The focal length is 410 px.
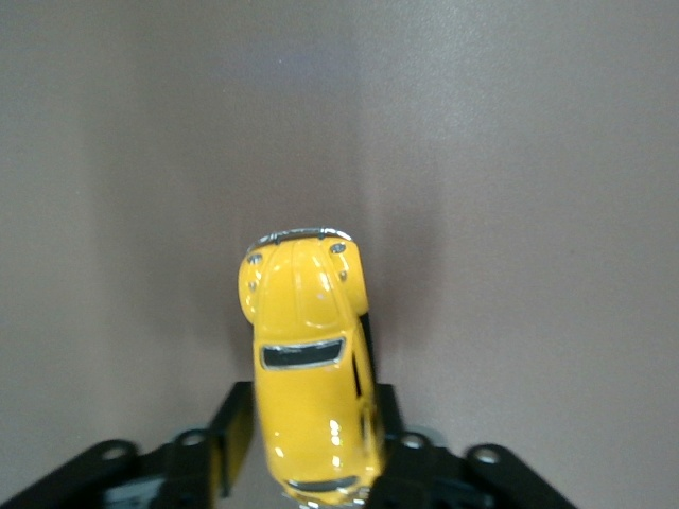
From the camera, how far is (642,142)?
0.153 metres

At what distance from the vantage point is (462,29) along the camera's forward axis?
0.499 feet

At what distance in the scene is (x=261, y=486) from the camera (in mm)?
177

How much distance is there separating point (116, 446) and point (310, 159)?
0.114 meters

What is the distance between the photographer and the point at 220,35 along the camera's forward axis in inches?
6.18

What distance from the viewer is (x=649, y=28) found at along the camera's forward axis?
0.488 ft

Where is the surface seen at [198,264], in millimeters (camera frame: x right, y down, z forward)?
(-58, 3, 167)

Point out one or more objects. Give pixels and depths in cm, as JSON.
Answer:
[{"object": "yellow beetle car", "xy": [313, 361], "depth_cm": 12.9}]

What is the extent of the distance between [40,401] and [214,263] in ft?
0.332

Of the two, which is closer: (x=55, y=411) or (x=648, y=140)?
(x=648, y=140)

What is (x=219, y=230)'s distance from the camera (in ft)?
0.543

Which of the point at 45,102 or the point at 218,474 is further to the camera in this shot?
the point at 45,102

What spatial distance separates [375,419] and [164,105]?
0.142 m

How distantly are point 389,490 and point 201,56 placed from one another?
16.0 cm

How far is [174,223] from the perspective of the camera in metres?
0.166

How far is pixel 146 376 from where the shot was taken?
17.4 centimetres

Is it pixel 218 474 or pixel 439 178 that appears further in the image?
pixel 439 178

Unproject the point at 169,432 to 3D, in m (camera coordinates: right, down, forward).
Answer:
(-0.075, 0.076, 0.177)
